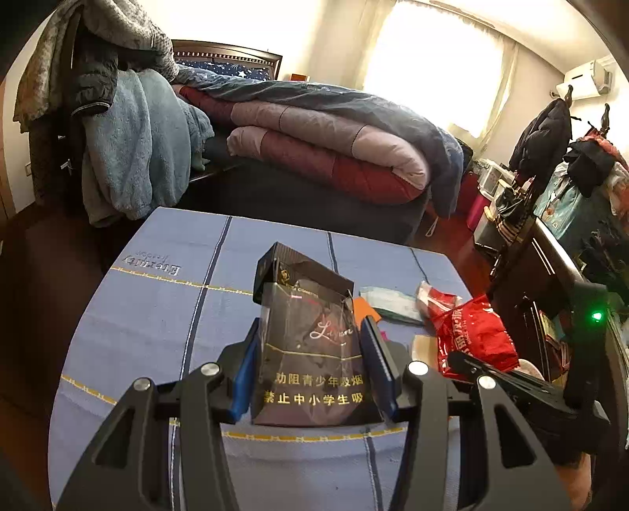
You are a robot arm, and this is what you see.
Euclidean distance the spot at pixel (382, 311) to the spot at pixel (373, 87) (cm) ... 319.8
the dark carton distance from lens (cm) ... 12.7
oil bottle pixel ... oil bottle not visible
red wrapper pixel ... (476, 334)
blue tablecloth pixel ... (157, 315)
